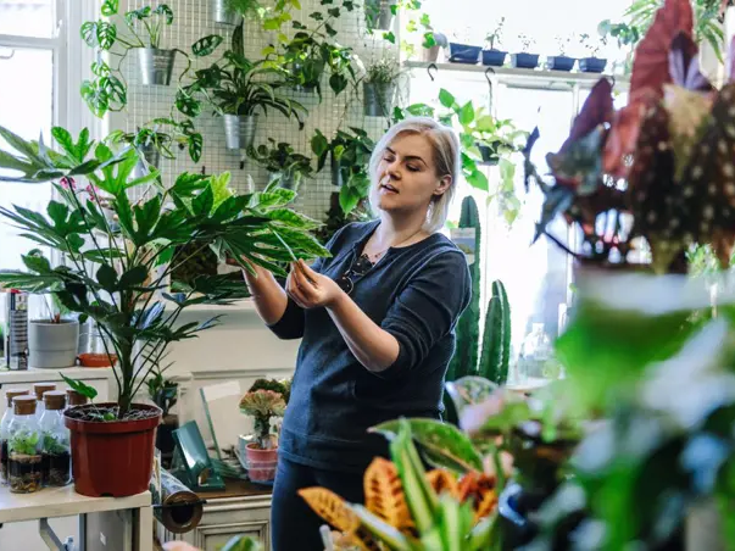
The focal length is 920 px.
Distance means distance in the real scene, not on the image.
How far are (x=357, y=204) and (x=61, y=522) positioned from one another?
1766 millimetres

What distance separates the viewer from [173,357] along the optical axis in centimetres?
379

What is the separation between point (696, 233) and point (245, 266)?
1540 millimetres

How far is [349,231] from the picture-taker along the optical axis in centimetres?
264

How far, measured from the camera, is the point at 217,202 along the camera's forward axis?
201 centimetres

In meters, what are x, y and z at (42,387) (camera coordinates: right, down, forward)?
(-0.87, 0.30, 2.48)

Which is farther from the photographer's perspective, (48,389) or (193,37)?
(193,37)

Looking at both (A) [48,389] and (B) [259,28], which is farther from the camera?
(B) [259,28]

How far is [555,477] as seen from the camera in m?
0.65

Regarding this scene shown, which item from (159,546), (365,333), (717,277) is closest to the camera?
(717,277)

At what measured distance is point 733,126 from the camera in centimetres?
59

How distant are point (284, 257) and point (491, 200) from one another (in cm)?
271

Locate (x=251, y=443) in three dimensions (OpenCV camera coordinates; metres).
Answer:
(-0.44, 0.63, 3.46)

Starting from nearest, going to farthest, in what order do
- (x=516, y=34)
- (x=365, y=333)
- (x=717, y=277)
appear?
(x=717, y=277)
(x=365, y=333)
(x=516, y=34)

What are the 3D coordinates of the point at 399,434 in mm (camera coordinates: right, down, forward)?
(24, 120, 692)

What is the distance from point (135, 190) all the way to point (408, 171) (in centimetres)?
173

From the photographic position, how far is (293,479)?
7.65 feet

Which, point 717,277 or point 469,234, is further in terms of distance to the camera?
point 469,234

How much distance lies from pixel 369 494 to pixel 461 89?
4066mm

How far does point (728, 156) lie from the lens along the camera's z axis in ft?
1.94

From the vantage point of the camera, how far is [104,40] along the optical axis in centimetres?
361

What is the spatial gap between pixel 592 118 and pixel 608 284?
32cm

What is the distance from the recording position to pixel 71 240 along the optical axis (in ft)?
6.56
